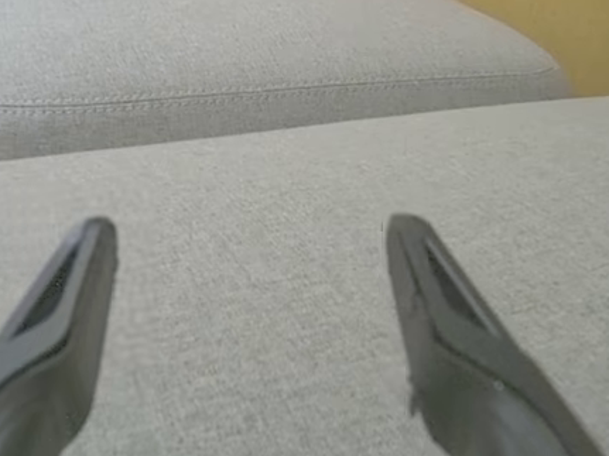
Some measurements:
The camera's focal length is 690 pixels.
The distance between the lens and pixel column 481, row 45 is 59 centimeters.
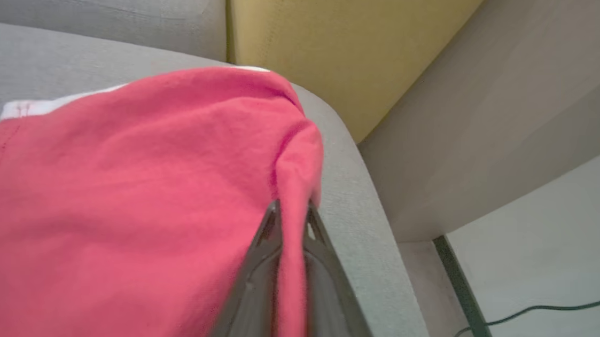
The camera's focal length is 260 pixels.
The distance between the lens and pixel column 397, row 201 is 53 centimeters.
